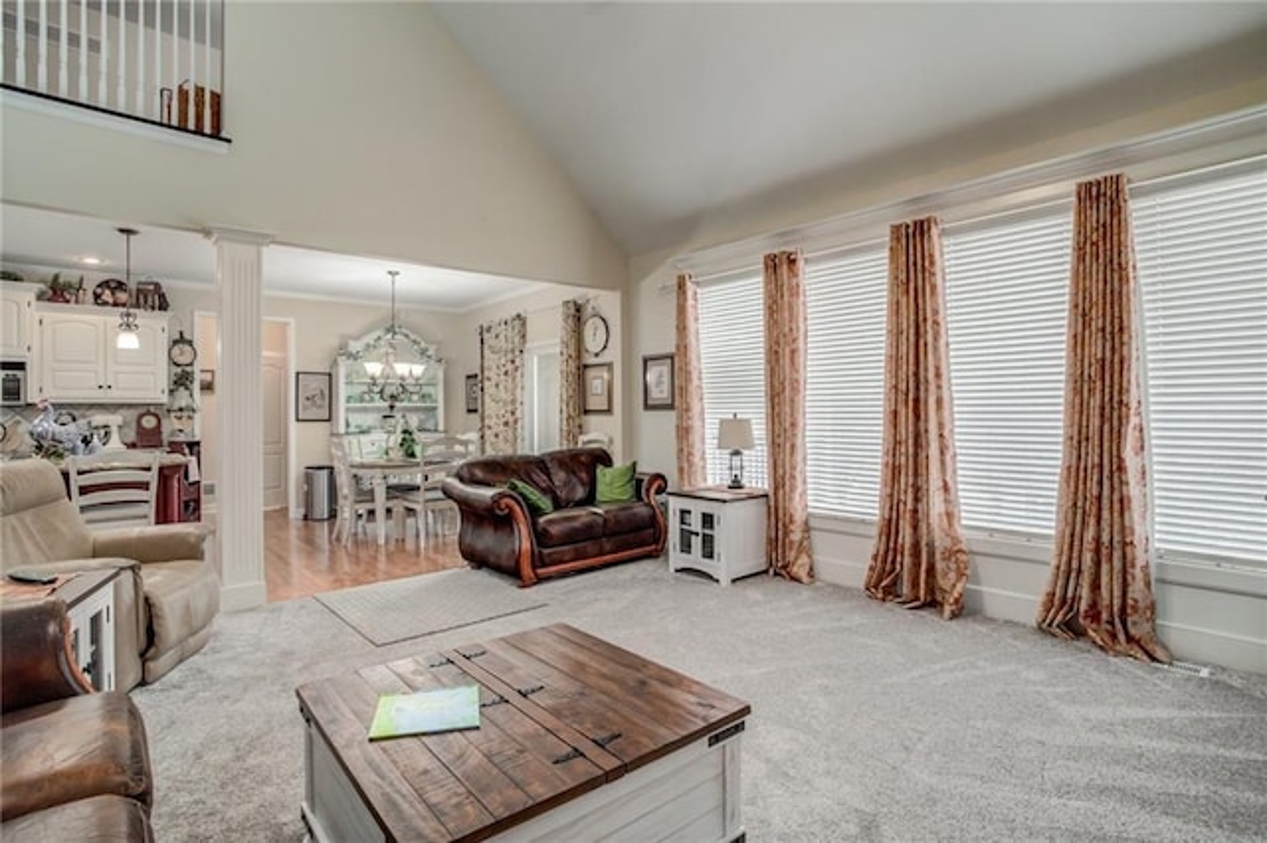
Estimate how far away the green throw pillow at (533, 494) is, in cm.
488.3
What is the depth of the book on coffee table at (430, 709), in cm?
171.1
